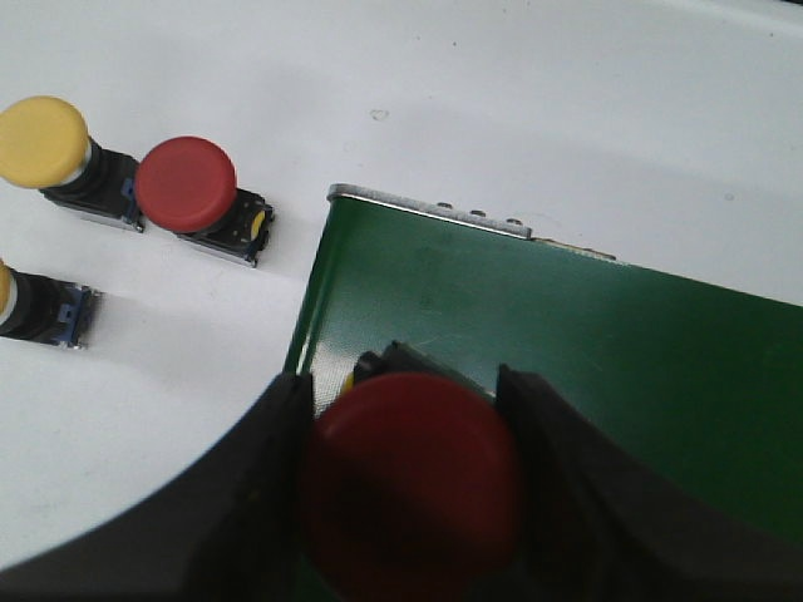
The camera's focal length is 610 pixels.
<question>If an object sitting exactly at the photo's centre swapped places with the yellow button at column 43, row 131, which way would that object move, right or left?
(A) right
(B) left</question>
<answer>(B)</answer>
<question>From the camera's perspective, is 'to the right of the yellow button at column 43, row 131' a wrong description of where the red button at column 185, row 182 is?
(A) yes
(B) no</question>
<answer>(B)</answer>
